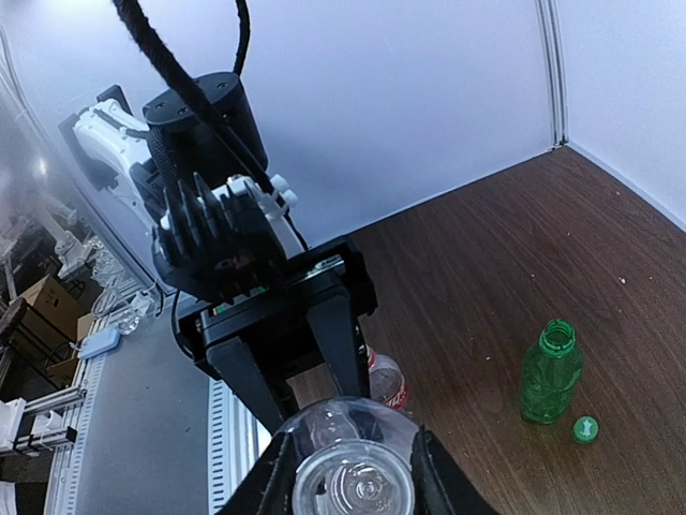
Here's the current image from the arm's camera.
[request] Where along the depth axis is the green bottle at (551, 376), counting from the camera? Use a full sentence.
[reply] In this image, the depth of the green bottle at (551, 376) is roughly 27.6 cm.
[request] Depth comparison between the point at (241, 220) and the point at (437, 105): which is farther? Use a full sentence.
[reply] Comparing the point at (437, 105) and the point at (241, 220), the more distant object is the point at (437, 105).
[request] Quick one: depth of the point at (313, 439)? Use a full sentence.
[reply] In this image, the depth of the point at (313, 439) is roughly 9.4 cm.
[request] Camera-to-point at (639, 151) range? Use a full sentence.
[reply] From the viewpoint of this photo, the point at (639, 151) is 49.8 cm away.
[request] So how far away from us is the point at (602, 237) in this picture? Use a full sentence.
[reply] From the viewpoint of this photo, the point at (602, 237) is 48.8 cm away.
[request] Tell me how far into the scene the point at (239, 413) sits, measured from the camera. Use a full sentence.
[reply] Along the camera's viewing axis, the point at (239, 413) is 49.2 cm out.
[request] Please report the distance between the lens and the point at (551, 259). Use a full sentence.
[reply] The z-distance from the camera to the point at (551, 259) is 50.2 cm.
